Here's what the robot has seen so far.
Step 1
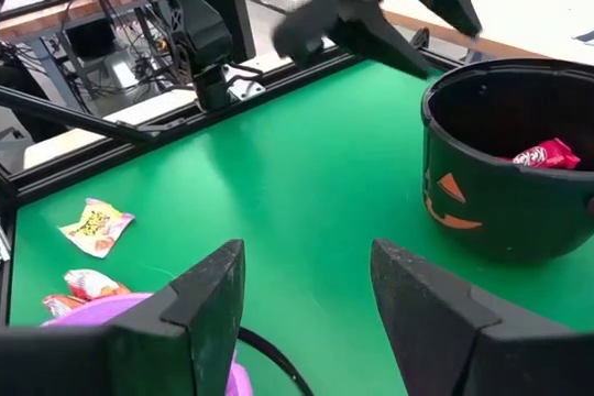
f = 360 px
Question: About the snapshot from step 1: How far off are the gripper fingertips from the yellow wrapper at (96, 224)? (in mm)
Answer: roughly 444 millimetres

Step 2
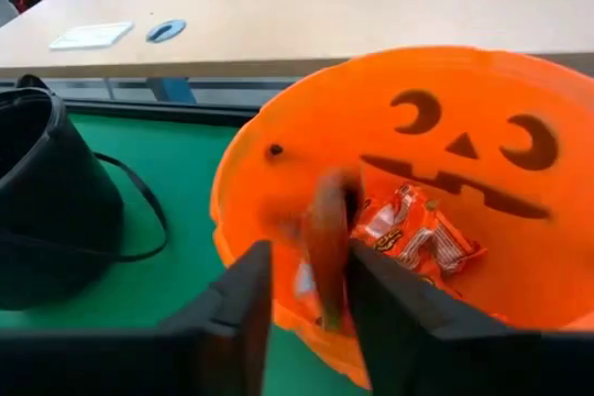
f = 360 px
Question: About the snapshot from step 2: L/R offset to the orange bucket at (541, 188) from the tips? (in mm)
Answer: right 133 millimetres

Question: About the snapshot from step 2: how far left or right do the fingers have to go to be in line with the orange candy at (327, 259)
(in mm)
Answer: right 4 millimetres

